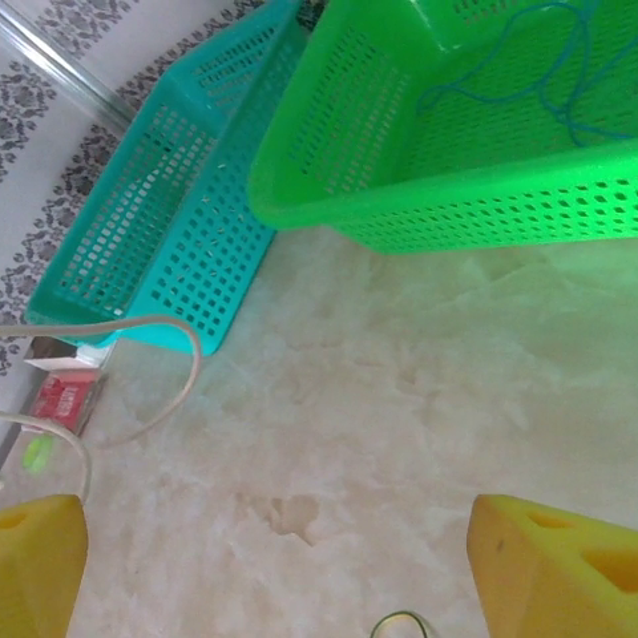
**If you counted objects on each side of the photo's vertical midline, which side's count, right or left, would include the green basket at (463,173)?**
right

**If the goal is to get the teal basket at (173,233) farther from the photo's vertical midline, should I tap its left or right side?**
right

**Suppose a half-photo thumbnail must exclude the teal basket at (173,233). Which half, left or right, should it show?**
right

**If you kept only the pixel columns with index above width / 2, would the part of the green basket at (463,173) still be visible?**
yes

